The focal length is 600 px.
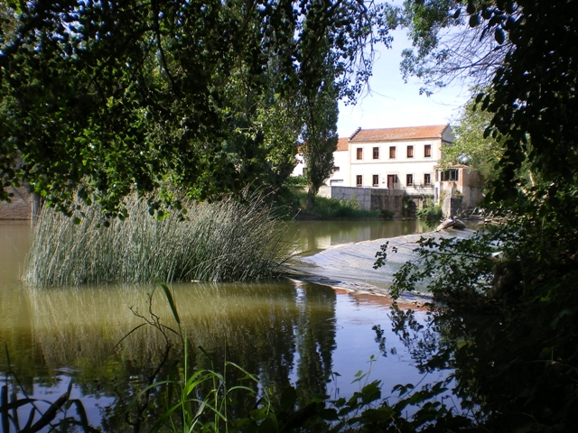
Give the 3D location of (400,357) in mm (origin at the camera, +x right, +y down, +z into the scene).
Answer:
(933, 1183, 5004)

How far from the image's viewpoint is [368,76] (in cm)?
514

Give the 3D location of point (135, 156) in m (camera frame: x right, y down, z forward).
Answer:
(-1.11, -0.43, 4.31)

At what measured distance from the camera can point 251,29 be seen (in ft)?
15.9

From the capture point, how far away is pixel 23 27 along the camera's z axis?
3.28 metres

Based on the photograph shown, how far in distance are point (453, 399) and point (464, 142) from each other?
19.3m

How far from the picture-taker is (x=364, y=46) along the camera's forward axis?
16.4 feet

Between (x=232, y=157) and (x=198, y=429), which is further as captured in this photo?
(x=232, y=157)

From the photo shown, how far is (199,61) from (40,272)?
5652 mm

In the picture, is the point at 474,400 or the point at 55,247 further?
the point at 55,247

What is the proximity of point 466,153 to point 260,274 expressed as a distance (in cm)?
1714

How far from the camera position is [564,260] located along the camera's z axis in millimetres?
4996

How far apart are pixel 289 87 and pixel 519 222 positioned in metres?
2.45

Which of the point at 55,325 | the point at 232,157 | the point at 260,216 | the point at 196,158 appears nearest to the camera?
the point at 196,158

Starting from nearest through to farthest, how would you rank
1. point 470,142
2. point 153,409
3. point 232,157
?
point 153,409 < point 232,157 < point 470,142

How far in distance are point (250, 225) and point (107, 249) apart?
229 centimetres

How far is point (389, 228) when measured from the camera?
3047 cm

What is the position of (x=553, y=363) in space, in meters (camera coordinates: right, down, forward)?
(1.05, 0.59, 2.38)

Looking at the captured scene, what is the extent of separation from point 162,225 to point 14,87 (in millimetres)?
5873

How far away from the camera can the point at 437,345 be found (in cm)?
536

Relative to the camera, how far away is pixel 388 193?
1794 inches

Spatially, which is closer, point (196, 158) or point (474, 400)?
point (474, 400)

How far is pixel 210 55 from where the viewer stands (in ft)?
13.7
